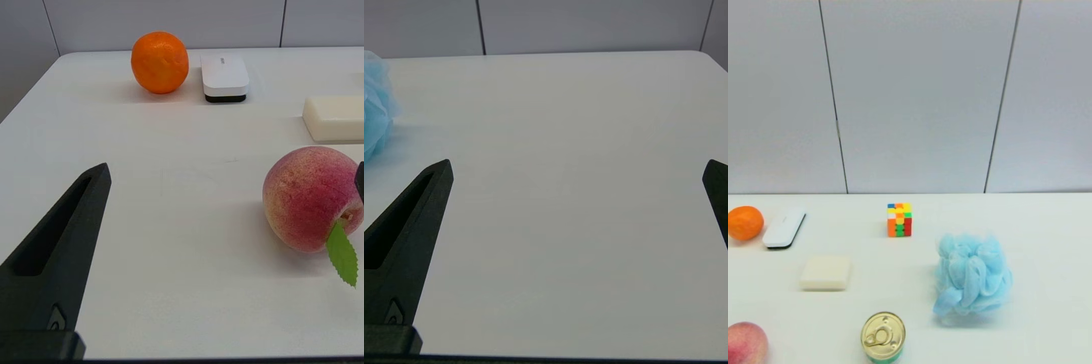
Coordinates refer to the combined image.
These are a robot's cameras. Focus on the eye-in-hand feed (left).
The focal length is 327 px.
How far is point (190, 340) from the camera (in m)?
0.198
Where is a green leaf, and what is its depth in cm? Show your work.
Position in the image: (343, 254)
Opposite edges: (331, 232), (356, 282)
Size in the image = sqrt((356 - 331)^2 + (282 - 232)^2) = 56 px
Physical size: about 3.5 cm
Distance = focal length * physical size / size in the image = 327 * 3.5 / 56 = 20.4 cm
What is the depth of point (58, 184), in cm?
30.9
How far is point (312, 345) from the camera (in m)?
0.194
